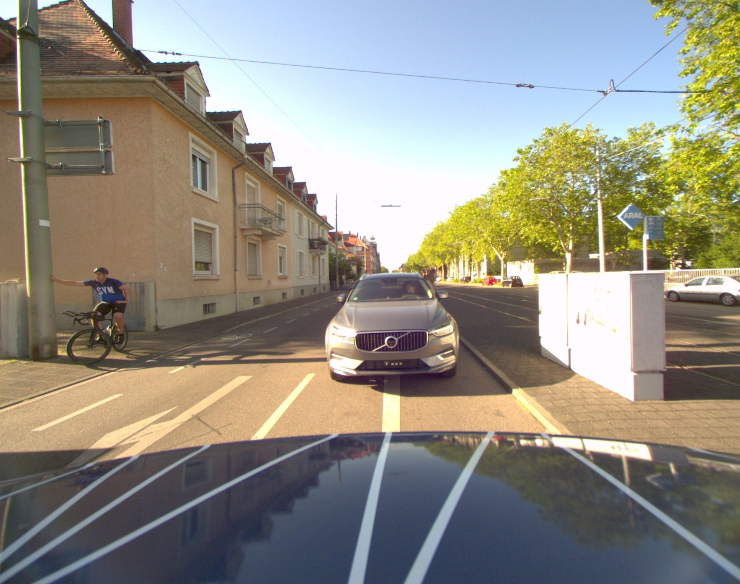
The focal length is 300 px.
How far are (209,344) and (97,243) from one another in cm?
486

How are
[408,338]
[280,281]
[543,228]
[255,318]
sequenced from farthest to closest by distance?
[543,228]
[280,281]
[255,318]
[408,338]

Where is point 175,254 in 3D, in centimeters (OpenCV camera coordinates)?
(-651, -127, 1057)

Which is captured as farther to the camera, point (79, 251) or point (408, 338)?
point (79, 251)

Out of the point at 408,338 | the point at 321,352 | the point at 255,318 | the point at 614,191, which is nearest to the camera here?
the point at 408,338

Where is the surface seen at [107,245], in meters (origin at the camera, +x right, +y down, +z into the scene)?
(-7.97, -1.43, 9.72)

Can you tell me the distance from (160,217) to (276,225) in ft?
24.1

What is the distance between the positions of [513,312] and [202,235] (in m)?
12.8

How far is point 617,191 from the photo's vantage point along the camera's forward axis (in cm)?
2699

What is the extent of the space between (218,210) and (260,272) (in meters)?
4.72

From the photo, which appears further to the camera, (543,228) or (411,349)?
(543,228)

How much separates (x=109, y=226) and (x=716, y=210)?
65.4 m

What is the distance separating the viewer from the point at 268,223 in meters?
15.8

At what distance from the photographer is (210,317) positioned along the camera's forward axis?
12501 mm

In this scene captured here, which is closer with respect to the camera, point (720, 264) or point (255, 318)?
point (255, 318)

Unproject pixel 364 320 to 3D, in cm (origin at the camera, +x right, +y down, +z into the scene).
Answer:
(-7, 41, 446)

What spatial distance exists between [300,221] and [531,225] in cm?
2476

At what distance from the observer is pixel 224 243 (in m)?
13.6

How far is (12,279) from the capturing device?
10010 mm

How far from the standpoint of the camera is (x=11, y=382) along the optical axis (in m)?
5.63

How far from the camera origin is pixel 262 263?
56.8 ft

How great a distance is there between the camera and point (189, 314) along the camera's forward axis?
11.2m

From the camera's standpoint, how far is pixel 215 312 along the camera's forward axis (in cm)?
1284
